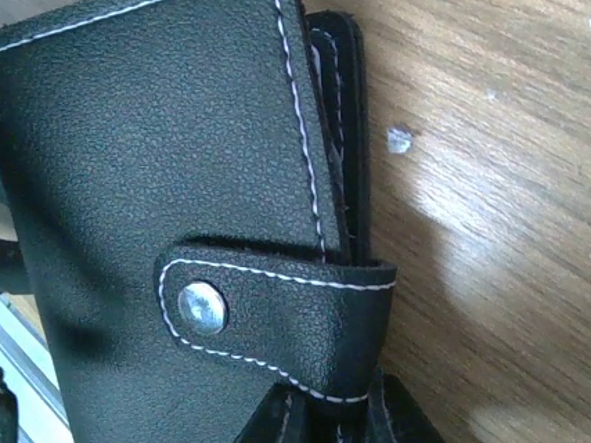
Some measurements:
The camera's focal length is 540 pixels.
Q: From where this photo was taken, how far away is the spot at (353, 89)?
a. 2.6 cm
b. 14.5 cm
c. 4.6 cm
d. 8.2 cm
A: d. 8.2 cm
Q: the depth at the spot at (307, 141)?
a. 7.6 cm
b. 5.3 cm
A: a. 7.6 cm
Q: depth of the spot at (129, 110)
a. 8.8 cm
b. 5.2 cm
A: a. 8.8 cm
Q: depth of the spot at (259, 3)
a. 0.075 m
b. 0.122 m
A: a. 0.075 m
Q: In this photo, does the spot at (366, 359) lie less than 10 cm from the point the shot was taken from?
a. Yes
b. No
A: a. Yes
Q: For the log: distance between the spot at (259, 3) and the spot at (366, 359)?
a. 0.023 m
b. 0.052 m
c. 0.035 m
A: b. 0.052 m
